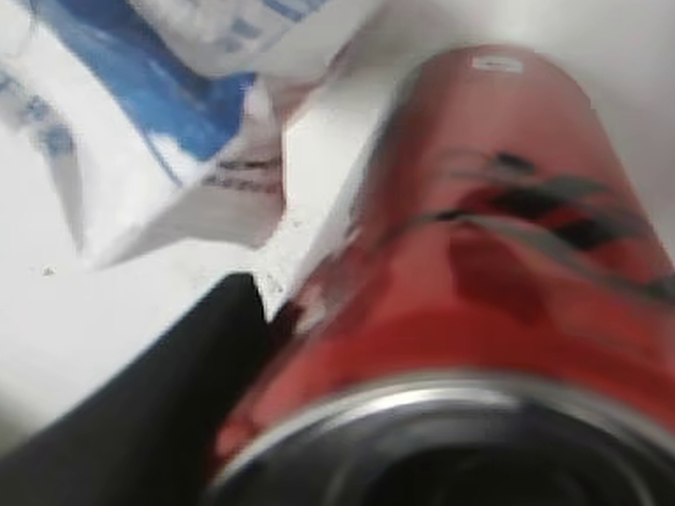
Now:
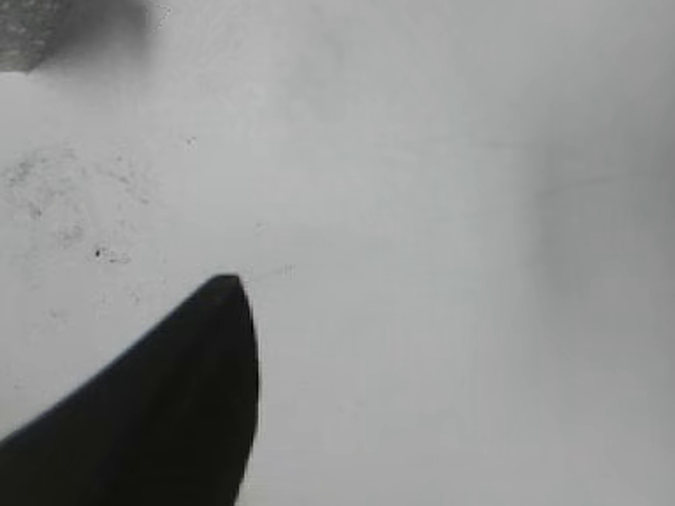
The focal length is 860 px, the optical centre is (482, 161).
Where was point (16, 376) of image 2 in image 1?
hidden
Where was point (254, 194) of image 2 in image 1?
hidden
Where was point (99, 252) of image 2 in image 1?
hidden
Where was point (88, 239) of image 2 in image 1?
hidden
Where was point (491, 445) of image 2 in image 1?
out of view
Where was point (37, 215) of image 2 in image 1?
[273, 291]
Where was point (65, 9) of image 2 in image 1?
[362, 27]
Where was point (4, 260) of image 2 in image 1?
hidden
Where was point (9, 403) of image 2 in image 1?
hidden
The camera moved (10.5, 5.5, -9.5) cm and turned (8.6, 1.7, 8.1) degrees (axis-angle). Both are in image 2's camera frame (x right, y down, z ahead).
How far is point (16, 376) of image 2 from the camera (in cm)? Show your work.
Match in image 1: hidden, so can't triangulate
Depth ≈ 31.7 cm
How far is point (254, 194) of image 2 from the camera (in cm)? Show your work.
Match in image 1: hidden, so can't triangulate
Depth ≈ 30.9 cm
